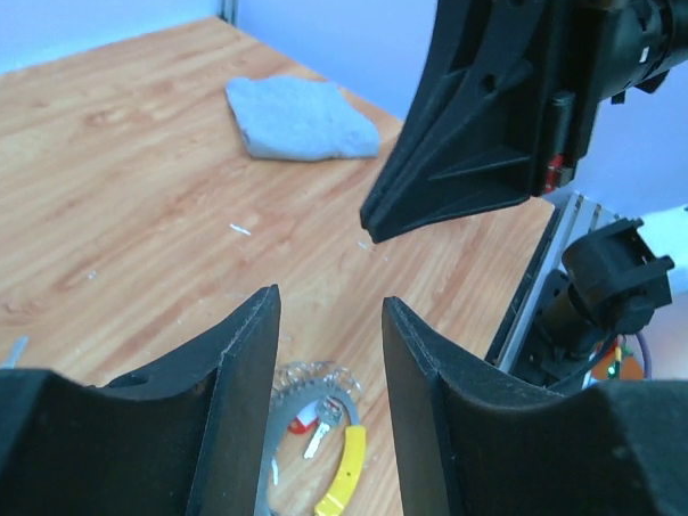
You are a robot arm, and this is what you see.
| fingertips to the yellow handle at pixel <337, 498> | 25.3 cm |
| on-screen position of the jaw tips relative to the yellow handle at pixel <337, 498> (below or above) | above |
